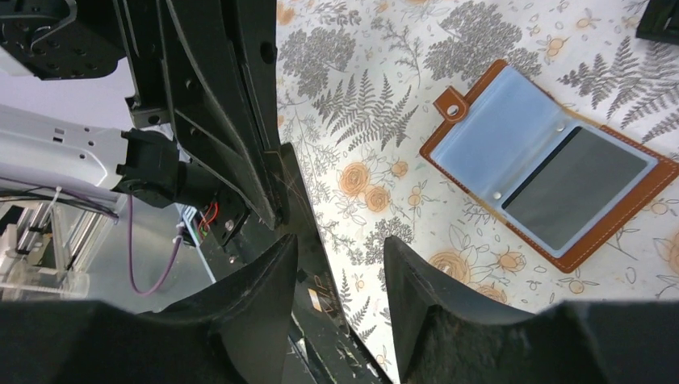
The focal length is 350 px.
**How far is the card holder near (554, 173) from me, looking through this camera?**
27.0 cm

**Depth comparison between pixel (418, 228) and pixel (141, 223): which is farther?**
pixel (141, 223)

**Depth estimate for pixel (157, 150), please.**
45.5 cm

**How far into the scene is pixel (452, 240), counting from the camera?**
31.5 cm

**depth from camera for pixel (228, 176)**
18.7 cm

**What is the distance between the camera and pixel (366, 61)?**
43.3 cm

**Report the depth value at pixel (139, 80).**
17.6 cm

